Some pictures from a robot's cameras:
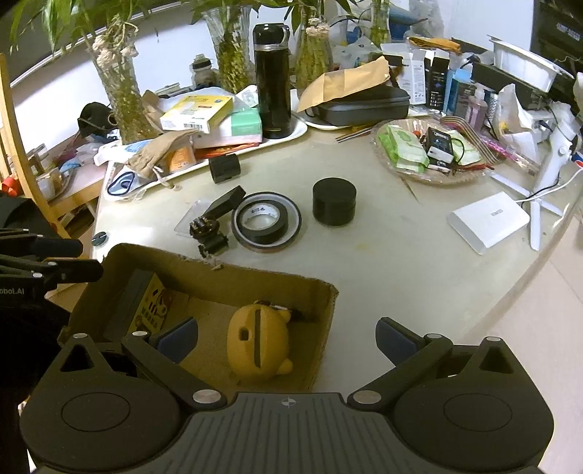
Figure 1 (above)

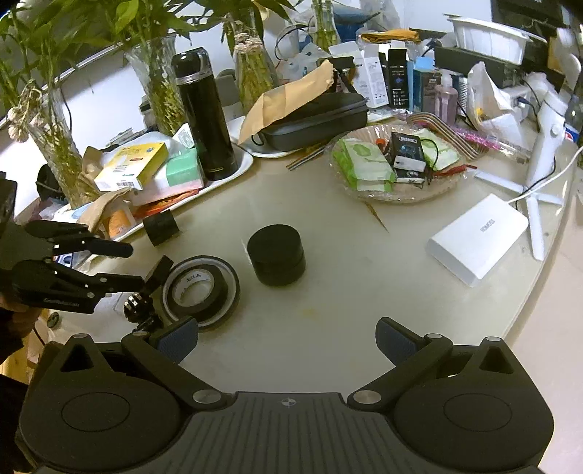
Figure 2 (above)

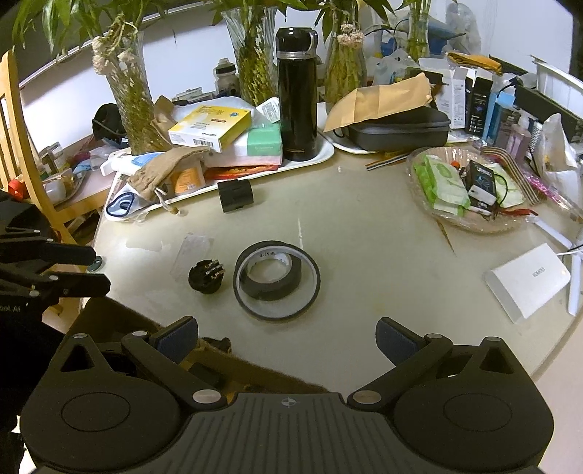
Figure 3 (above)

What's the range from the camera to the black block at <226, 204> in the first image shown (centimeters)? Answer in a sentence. That's 33.6 centimeters.
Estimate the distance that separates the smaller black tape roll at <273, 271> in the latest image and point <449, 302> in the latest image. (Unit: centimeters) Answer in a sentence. They're about 20.9 centimeters apart.
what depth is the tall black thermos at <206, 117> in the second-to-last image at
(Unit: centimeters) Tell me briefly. Looks like 39.4 centimeters.
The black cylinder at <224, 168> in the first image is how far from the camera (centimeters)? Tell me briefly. Roughly 41.9 centimeters.
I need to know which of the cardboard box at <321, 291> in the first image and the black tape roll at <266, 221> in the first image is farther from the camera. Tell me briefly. The black tape roll, by depth.
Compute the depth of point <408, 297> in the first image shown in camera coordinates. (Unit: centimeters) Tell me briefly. About 28.4 centimeters from the camera.
